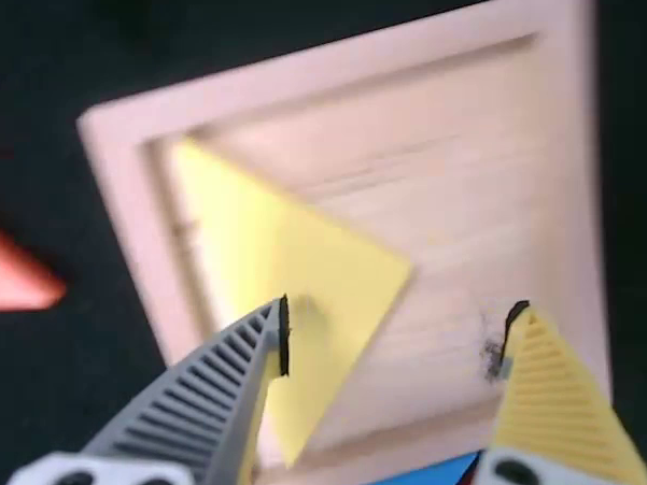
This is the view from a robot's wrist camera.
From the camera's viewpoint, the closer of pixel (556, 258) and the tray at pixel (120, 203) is the tray at pixel (120, 203).
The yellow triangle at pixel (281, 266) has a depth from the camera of 13.3 centimeters.
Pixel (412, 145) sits 12.7 centimeters from the camera.
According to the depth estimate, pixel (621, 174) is 13.7 centimeters from the camera.
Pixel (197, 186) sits 12.5 centimeters from the camera.
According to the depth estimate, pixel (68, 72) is 11.5 centimeters from the camera.
